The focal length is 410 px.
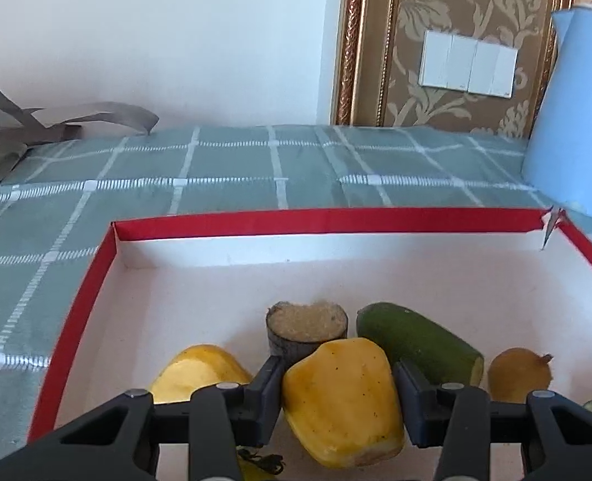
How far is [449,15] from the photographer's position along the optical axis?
0.55m

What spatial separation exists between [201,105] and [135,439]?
665 millimetres

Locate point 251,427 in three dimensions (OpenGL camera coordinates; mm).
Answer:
(-12, -46, -96)

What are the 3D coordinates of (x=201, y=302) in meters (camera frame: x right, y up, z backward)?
(-0.055, -0.035, -0.234)

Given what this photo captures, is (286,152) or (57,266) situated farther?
(286,152)

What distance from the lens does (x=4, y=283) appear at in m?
0.24

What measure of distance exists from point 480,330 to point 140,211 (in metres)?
0.27

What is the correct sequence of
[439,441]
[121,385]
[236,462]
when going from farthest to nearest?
[121,385]
[439,441]
[236,462]

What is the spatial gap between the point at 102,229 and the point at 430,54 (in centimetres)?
52.9

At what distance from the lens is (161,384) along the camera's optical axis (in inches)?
6.07

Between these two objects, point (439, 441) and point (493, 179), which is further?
point (493, 179)

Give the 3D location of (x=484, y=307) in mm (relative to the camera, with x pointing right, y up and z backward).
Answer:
(115, -40, -235)

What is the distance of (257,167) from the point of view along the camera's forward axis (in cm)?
41.2

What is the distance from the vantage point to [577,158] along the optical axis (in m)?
0.37

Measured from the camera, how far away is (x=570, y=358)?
0.647 feet

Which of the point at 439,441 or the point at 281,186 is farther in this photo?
the point at 281,186

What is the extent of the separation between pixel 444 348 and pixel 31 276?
0.27m

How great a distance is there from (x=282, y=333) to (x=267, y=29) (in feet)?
1.94

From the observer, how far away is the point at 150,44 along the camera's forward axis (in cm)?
59.9

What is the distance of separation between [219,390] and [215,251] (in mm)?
167

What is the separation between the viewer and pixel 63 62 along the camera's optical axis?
583 mm

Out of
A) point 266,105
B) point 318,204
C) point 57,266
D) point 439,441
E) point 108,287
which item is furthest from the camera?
point 266,105

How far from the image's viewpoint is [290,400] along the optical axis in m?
0.13
